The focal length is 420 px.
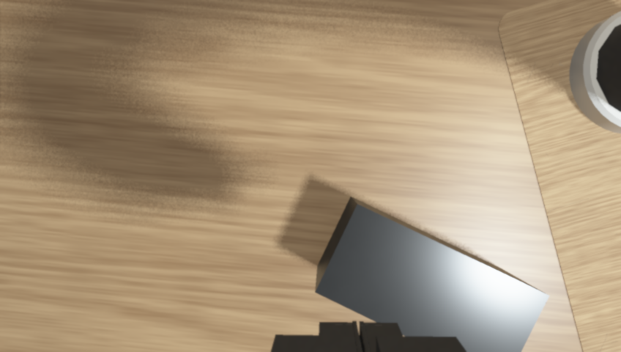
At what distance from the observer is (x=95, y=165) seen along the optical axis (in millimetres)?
329

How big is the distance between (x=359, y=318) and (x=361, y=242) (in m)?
0.100

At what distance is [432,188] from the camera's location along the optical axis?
320 mm

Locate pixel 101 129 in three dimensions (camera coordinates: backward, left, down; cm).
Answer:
(-32.9, 16.4, -3.6)

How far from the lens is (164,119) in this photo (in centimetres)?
32.7

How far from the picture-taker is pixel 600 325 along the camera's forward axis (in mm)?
317

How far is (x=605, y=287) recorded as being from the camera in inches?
12.44

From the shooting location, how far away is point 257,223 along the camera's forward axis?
32.5cm

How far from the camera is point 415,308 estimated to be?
25.3 cm

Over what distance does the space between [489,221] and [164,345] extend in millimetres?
270

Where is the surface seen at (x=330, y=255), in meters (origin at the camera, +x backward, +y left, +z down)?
(-0.265, -0.013, 0.050)

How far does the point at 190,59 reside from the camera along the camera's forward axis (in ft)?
1.066

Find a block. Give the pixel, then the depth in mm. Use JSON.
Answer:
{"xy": [424, 283], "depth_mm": 252}

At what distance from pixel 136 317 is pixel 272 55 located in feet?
0.759

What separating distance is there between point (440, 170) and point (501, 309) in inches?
4.31
